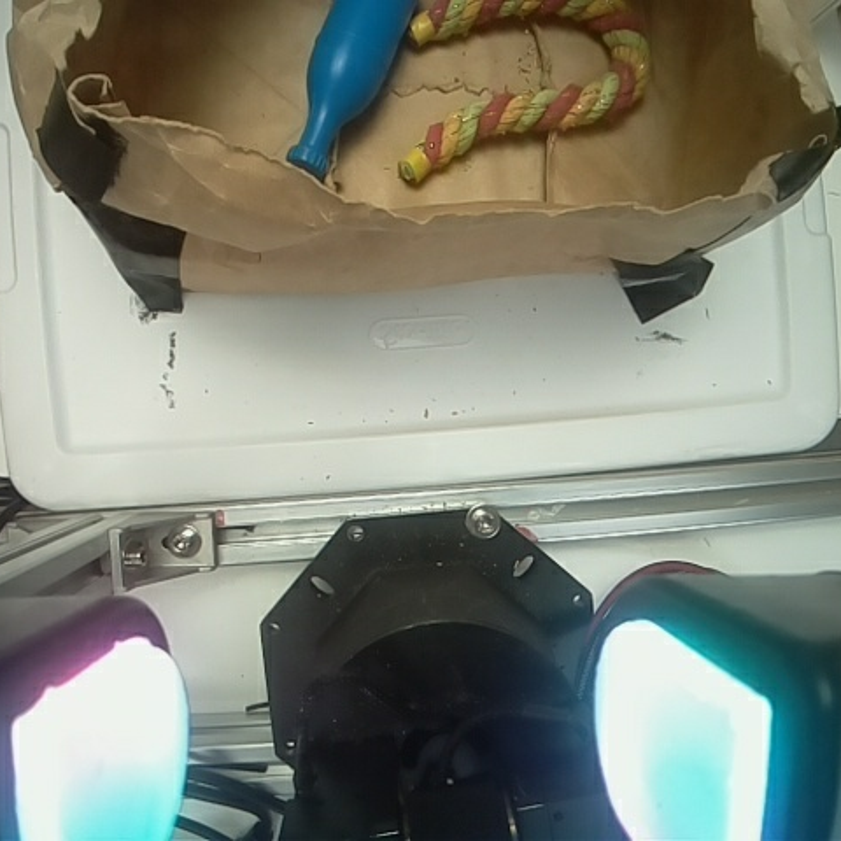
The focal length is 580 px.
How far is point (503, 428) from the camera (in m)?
0.292
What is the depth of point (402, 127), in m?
0.277
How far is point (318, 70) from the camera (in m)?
0.258
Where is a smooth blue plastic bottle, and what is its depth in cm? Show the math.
Pixel: (360, 35)
Edges: (308, 65), (378, 94)
Size in the image = sqrt((378 - 308)**2 + (94 - 65)**2) = 76 px
True size ~ 3.4 cm
Depth = focal length * true size / size in the image = 580 * 3.4 / 76 = 25.9 cm
